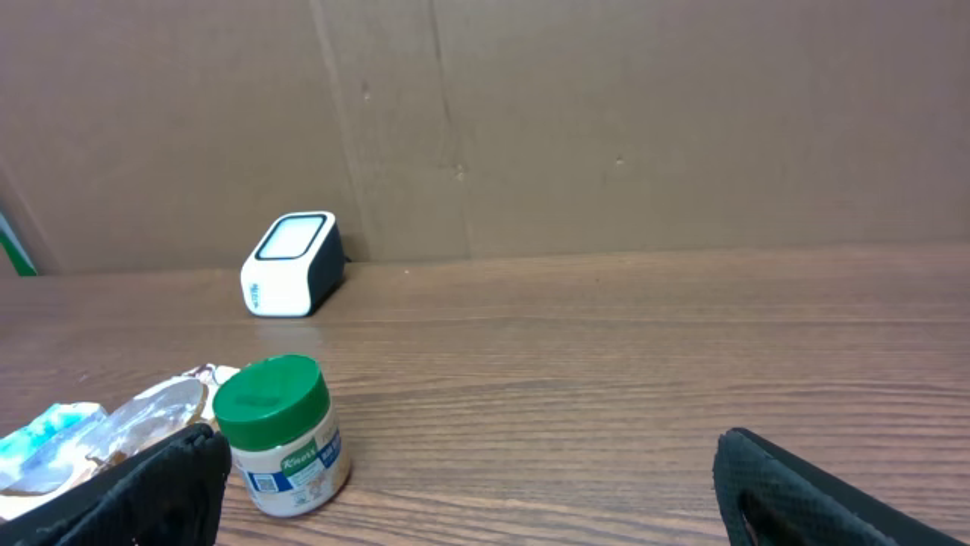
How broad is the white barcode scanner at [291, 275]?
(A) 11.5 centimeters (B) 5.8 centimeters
A
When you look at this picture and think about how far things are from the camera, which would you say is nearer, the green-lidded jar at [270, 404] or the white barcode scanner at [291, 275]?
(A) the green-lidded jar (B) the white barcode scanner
A
